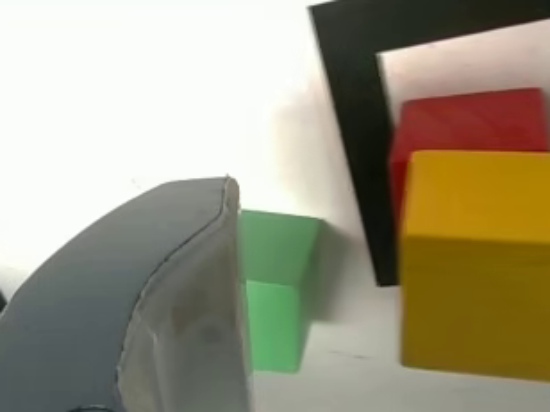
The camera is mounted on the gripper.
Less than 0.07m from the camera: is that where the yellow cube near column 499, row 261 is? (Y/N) N
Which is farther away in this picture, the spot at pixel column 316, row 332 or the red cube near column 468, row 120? the spot at pixel column 316, row 332
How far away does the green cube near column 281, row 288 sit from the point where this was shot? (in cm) 21.9cm
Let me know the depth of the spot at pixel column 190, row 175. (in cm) 25.3cm
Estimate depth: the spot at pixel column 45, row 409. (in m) 0.073m
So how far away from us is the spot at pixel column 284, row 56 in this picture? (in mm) 221mm
